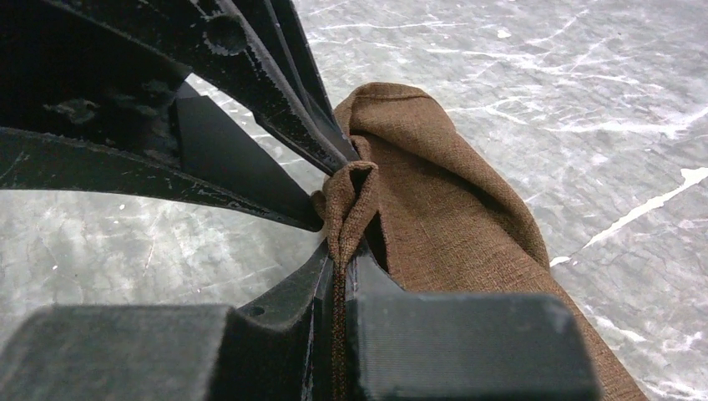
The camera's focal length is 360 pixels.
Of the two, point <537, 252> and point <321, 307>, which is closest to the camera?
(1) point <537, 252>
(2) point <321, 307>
(2)

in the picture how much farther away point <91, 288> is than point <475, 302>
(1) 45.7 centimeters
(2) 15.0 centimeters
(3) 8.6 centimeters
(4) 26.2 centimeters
(2)

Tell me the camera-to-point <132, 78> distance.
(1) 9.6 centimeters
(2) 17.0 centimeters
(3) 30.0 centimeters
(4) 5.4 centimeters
(1)

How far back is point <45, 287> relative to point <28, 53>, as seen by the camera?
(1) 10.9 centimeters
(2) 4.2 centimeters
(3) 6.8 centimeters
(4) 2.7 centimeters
(1)

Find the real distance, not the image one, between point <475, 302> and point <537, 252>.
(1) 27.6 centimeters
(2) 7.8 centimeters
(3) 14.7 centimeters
(3)

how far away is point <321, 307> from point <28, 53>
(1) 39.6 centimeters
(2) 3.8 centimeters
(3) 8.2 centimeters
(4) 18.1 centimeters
(3)

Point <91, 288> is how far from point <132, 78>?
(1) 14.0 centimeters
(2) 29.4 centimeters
(1)

